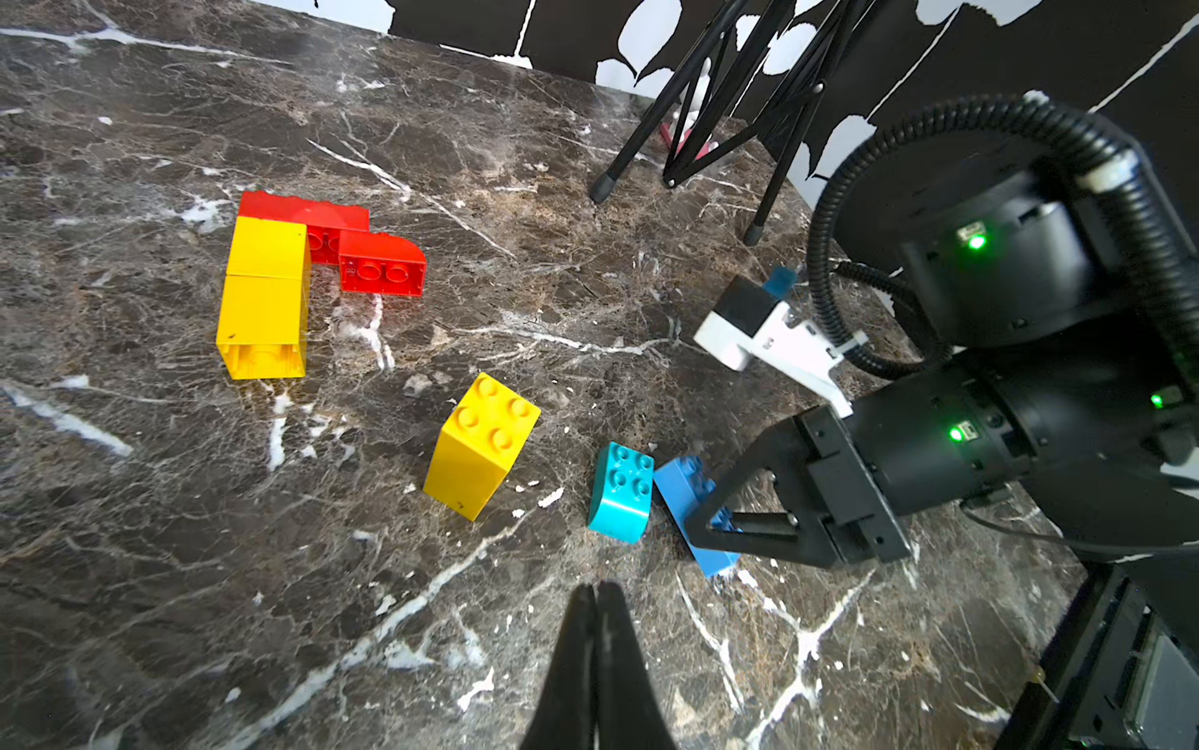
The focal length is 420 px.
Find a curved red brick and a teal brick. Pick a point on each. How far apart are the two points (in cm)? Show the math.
Curved red brick: at (381, 262), depth ≈ 25.9 cm
Teal brick: at (621, 484), depth ≈ 25.0 cm
Gap across the image ≈ 19.3 cm
Depth gap = 25.9 - 25.0 = 0.9 cm
Total distance = sqrt(gap across the image^2 + depth gap^2) = sqrt(19.3^2 + 0.9^2) = 19.3 cm
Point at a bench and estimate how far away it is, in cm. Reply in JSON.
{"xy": [194, 552], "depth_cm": 17.7}
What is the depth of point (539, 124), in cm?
45.4
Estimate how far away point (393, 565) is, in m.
0.203
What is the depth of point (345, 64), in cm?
37.2
